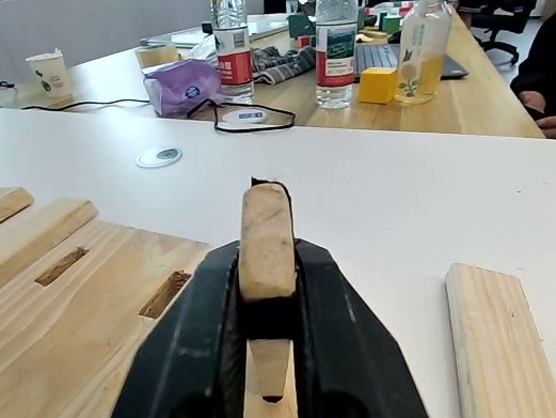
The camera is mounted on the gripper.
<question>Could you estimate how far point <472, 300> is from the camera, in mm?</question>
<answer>188mm</answer>
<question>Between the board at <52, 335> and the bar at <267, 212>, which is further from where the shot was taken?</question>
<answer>the board</answer>
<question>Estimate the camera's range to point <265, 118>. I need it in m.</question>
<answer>0.523m</answer>
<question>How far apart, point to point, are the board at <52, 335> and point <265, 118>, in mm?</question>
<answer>425mm</answer>
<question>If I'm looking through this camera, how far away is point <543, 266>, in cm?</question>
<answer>22.1cm</answer>
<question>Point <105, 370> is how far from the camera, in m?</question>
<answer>0.151m</answer>
